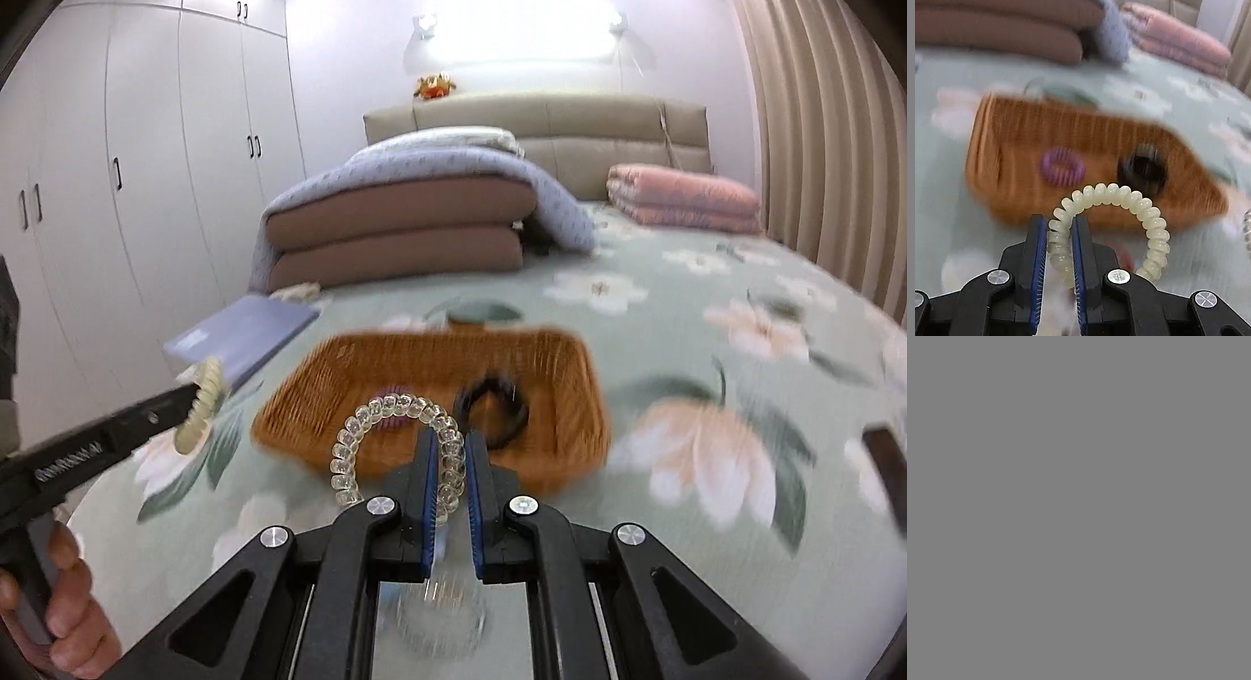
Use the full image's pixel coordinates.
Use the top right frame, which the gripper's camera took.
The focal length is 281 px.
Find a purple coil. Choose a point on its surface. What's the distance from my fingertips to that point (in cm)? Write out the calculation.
Where the fingertips would meet: at (1061, 223), depth ≈ 13.1 cm
Purple coil: at (1061, 165), depth ≈ 31.8 cm
Ahead = object depth − fingertip depth = 31.8 − 13.1 = 18.7 cm
Right of the fingertips ≈ 0.0 cm
Down from the fingertips ≈ -1.7 cm
Total distance = √(ahead² + right² + down²) = √(18.7² + 0.0² + (-1.7)²) = 18.8 cm
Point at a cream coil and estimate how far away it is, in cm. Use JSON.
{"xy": [1151, 225], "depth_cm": 12.7}
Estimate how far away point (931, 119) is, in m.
0.368
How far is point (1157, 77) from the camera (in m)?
0.907
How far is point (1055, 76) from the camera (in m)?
0.632
